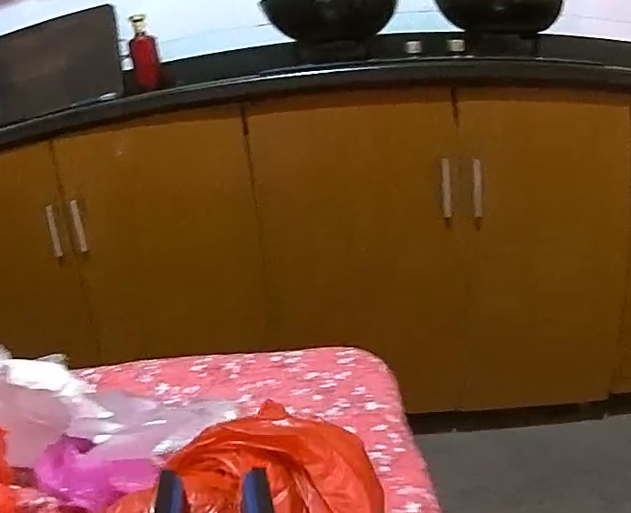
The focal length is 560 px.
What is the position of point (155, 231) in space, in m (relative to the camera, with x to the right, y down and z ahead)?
(-0.307, -0.053, 1.056)

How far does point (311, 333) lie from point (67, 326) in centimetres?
52.6

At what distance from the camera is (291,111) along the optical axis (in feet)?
3.24

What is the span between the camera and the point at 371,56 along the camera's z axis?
1.23 metres

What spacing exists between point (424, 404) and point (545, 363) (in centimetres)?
28.4

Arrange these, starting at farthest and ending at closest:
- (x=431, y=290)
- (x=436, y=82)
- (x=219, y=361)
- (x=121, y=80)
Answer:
(x=121, y=80) > (x=431, y=290) > (x=436, y=82) > (x=219, y=361)

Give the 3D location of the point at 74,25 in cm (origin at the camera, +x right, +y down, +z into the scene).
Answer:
(-66.6, -70.7, 143.7)

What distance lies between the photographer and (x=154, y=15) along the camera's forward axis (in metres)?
1.46

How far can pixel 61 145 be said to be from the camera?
1003 mm

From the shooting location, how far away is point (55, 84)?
145.5cm

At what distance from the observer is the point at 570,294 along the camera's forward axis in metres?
1.07

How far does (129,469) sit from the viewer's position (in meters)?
0.28

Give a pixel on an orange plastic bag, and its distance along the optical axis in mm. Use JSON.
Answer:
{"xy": [290, 477], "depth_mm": 122}

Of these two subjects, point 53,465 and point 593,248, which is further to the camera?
point 593,248

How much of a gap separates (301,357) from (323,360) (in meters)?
0.02

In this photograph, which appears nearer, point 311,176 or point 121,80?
point 311,176

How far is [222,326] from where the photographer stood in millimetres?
1111

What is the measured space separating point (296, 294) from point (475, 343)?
0.38 m
